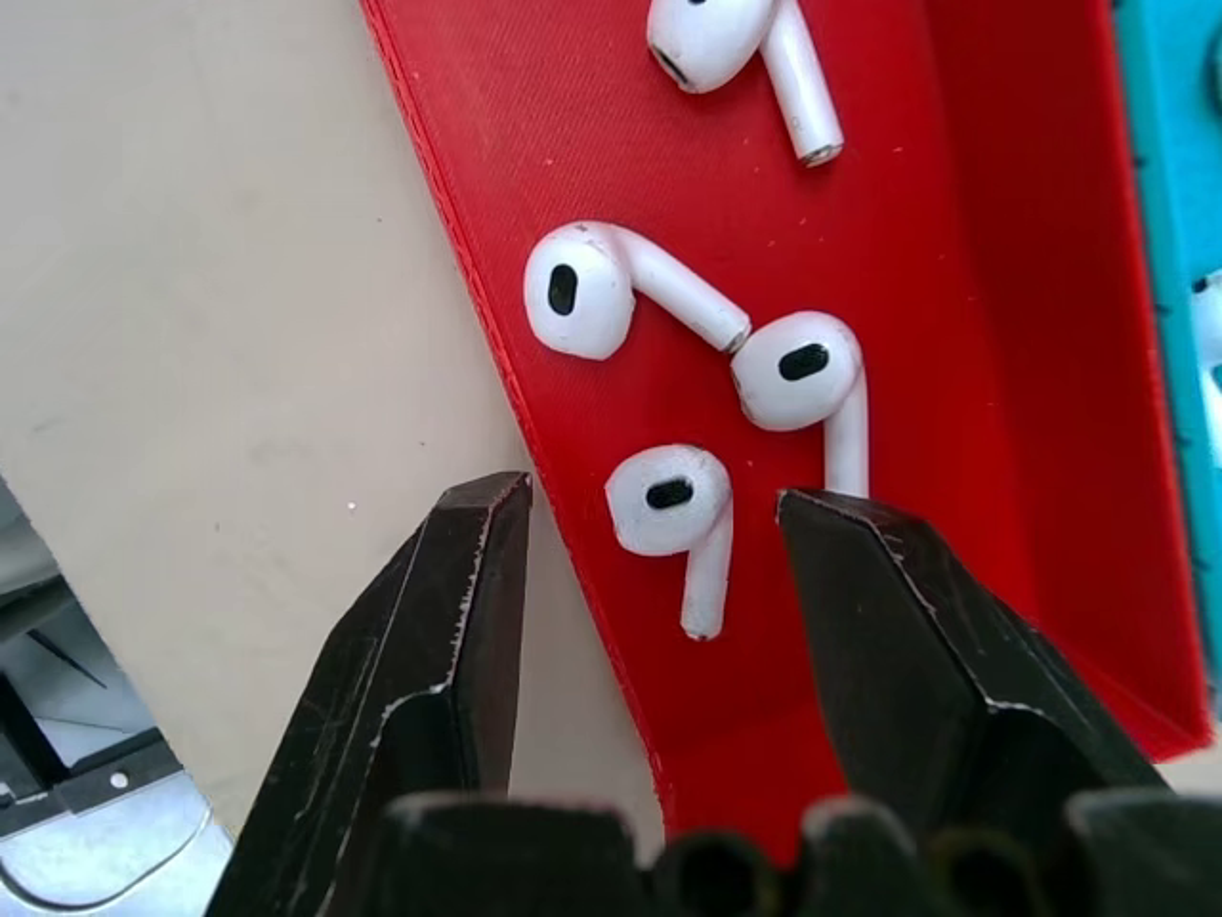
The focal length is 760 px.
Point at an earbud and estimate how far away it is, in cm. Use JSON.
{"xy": [669, 495], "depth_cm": 10.9}
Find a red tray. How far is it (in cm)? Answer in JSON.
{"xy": [969, 234], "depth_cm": 10.9}
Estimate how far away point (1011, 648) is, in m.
0.065
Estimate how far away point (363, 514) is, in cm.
11.5
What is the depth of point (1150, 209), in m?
0.086
